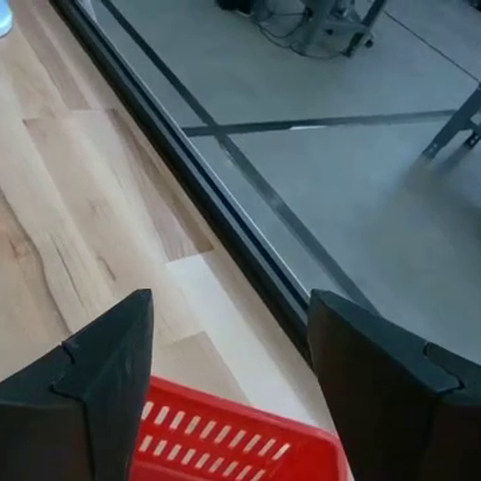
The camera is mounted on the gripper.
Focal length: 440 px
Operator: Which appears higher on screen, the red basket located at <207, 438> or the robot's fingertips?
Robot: In the image, the robot's fingertips appear higher than the red basket located at <207, 438>.
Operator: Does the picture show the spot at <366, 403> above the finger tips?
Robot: No.
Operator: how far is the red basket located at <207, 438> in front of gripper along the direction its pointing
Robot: It's 5.2cm.
